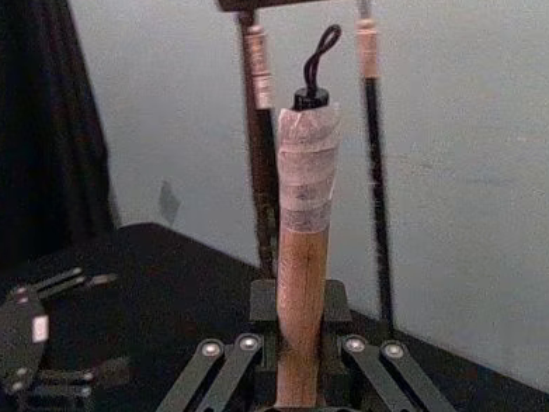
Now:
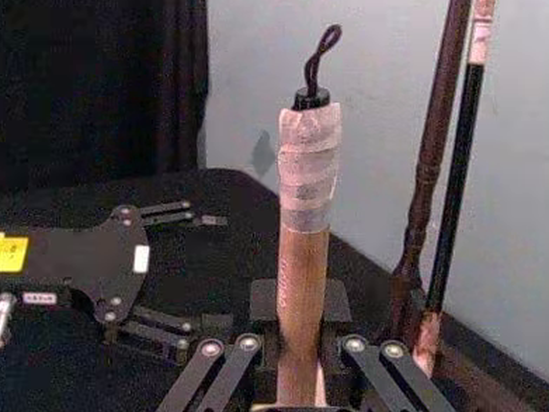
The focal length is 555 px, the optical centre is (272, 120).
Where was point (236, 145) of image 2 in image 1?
[143, 199]
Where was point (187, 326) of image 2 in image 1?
[88, 376]
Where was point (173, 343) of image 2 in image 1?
[77, 393]
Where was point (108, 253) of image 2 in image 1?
[9, 332]
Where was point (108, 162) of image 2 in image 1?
[22, 245]
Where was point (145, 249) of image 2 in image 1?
[43, 319]
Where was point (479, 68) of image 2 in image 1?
[267, 111]
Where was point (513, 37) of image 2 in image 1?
[333, 63]
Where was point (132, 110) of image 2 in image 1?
[36, 189]
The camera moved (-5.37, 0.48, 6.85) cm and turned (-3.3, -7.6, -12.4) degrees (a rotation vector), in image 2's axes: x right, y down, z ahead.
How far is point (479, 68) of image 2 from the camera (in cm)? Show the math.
Match in image 1: (267, 111)
Lens distortion: small
With the camera's turn undone = (267, 111) rotated by (3.3, 7.6, 12.4) degrees = (346, 86)
Parallax in x = 346 - 479 = -133 px
Pixels from centre = 346 - 272 = 74 px
Depth = (focal length × move right - pixels from centre × move ahead) / parallax = (555 × (-5.37) - 74 × 6.85) / (-133) = (-2980.35 - 506.9) / (-133) = -3487.25 / (-133) = 26.2 cm
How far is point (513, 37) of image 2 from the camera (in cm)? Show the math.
Match in image 1: (333, 63)
Lens distortion: small
With the camera's turn undone = (333, 63) rotated by (3.3, 7.6, 12.4) degrees = (424, 52)
Parallax in x = 424 - 513 = -89 px
Pixels from centre = 424 - 272 = 152 px
Depth = (focal length × move right - pixels from centre × move ahead) / parallax = (555 × (-5.37) - 152 × 6.85) / (-89) = (-2980.35 - 1041.2) / (-89) = -4021.55 / (-89) = 45.2 cm
